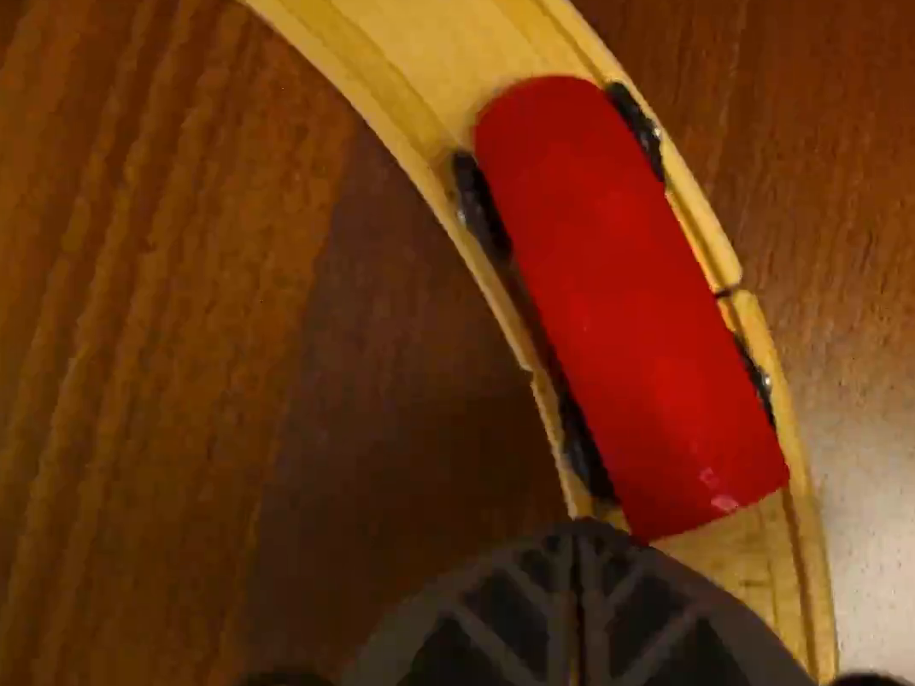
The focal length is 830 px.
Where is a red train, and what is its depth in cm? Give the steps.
Location: (620, 299)
Endpoints: (535, 78), (706, 522)
Apparent span = sqrt((706 - 535)^2 + (522 - 78)^2) = 476 px
True span ≈ 7.1 cm
Distance from the camera = focal length * true span / apparent span = 830 * 7.1 / 476 = 12.4 cm
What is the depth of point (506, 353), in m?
0.15
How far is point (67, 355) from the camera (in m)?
0.15
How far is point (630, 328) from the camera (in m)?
0.12
